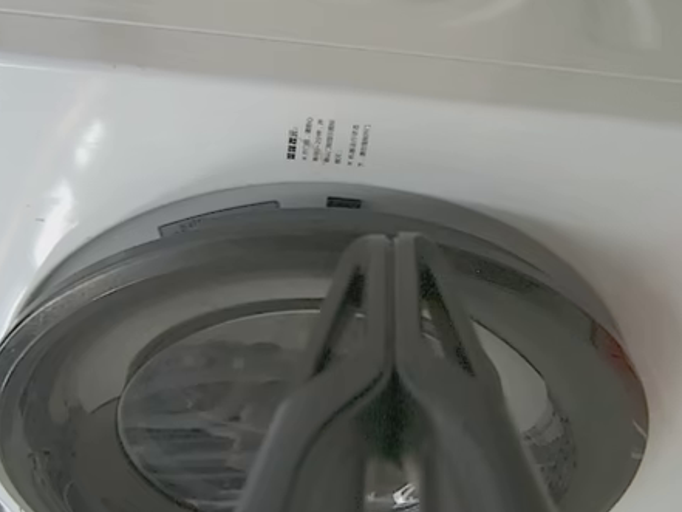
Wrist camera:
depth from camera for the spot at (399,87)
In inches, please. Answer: 17.1
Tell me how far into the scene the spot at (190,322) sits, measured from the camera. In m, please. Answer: 0.506
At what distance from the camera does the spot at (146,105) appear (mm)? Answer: 430
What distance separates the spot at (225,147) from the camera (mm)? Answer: 442
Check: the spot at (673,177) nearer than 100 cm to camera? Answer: yes
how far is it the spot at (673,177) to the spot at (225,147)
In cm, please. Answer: 27.1
